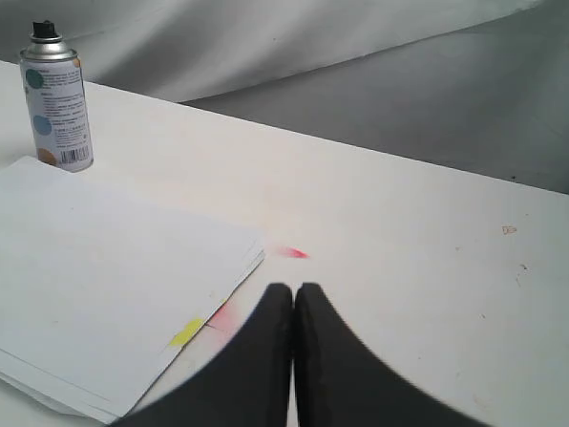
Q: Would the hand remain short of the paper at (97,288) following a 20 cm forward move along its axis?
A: Yes.
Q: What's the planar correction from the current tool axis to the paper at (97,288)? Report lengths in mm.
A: Go 157 mm left and 127 mm down.
